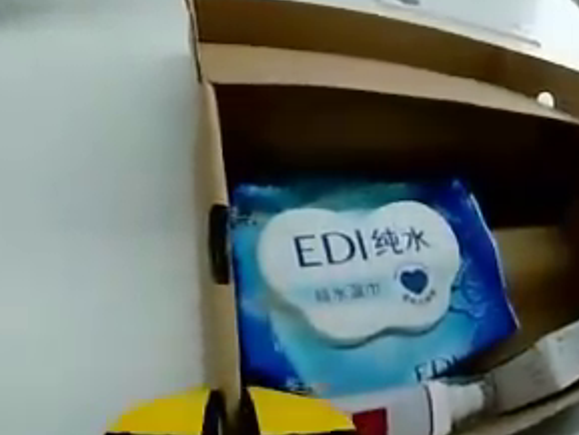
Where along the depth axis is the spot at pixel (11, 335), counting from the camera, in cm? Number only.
17.3
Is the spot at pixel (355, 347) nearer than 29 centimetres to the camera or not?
Yes
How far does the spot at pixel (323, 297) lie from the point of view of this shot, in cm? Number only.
19.3
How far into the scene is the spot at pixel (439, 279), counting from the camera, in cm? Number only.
20.8
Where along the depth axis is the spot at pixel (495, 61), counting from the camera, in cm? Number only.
35.7
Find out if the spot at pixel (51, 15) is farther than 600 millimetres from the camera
No
